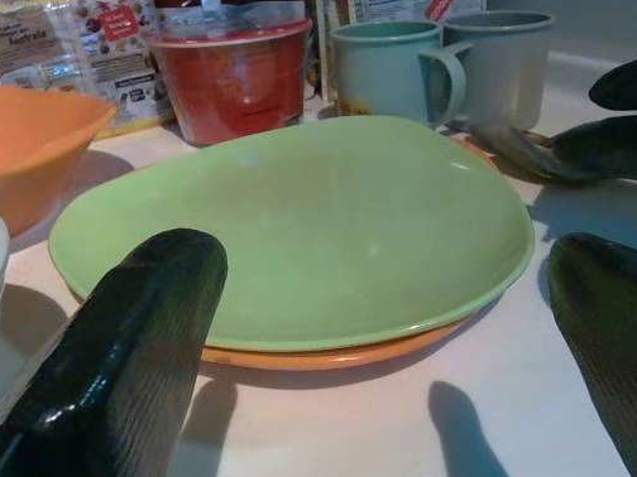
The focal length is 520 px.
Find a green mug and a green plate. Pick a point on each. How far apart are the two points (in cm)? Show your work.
Green mug: at (396, 70), depth ≈ 36.9 cm
Green plate: at (368, 231), depth ≈ 26.4 cm
Gap across the image ≈ 11.4 cm
Depth gap = 36.9 − 26.4 = 10.5 cm
Total distance = √(gap across the image² + depth gap²) = √(11.4² + 10.5²) = 15.5 cm
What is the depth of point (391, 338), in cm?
17.2
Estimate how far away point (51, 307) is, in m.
0.23
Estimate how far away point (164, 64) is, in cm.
38.1
